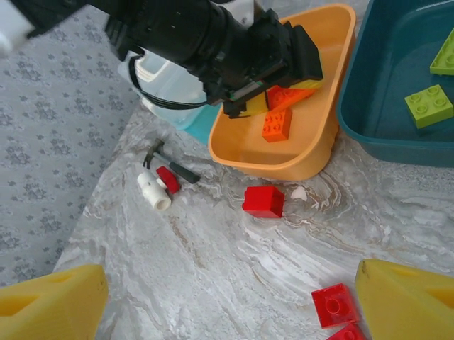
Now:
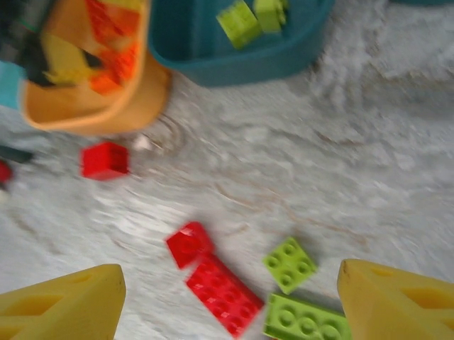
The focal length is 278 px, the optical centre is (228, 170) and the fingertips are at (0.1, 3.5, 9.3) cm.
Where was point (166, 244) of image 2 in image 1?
[311, 296]
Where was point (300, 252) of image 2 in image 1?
out of view
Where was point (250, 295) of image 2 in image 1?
out of view
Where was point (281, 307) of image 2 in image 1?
out of view
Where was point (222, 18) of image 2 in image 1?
[412, 99]
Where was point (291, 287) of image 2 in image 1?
out of view
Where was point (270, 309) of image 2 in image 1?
out of view
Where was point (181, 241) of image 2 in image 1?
[327, 300]
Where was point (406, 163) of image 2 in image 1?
out of view
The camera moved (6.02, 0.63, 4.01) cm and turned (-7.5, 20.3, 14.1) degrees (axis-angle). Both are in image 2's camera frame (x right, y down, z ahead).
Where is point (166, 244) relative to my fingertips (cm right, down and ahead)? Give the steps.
In image 1: (311, 296)
Lens distortion: small
With the camera's turn undone = (311, 296) rotated by (7.5, -20.3, -14.1) degrees = (231, 239)
Disparity in x = 231 - 166 = 65 px
Pixels from centre = 231 - 228 = 3 px
Depth = (focal length · move right - pixels from centre · move ahead) / disparity = (278 · 6.02 - 3 · 4.01) / 65 = (1673.56 - 12.03) / 65 = 1661.53 / 65 = 25.6 cm
Right of the camera = (x - centre x) · depth / focal length = (166 - 228) · 25.6 / 278 = -5.7 cm
Down from the camera = (y - centre y) · depth / focal length = (244 - 170) · 25.6 / 278 = 6.8 cm
From the fingertips = (right, down, depth) - fingertips = (-5.7, 6.8, 25.6) - (0.1, 3.5, 9.3) = (-5.8, 3.3, 16.3) cm
If I closed now, would that point be between the fingertips? no
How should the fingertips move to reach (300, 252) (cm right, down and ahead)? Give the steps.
In image 1: out of view, so can't triangulate
Estimated depth ≈ 21.1 cm
Right of the camera = (x - centre x) · depth / focal length = (300 - 228) · 21.1 / 278 = 5.5 cm
Down from the camera = (y - centre y) · depth / focal length = (252 - 170) · 21.1 / 278 = 6.2 cm
From the fingertips = (right, down, depth) - fingertips = (5.5, 6.2, 21.1) - (0.1, 3.5, 9.3) = (5.4, 2.7, 11.8) cm
If I closed now, would that point be between the fingertips? no
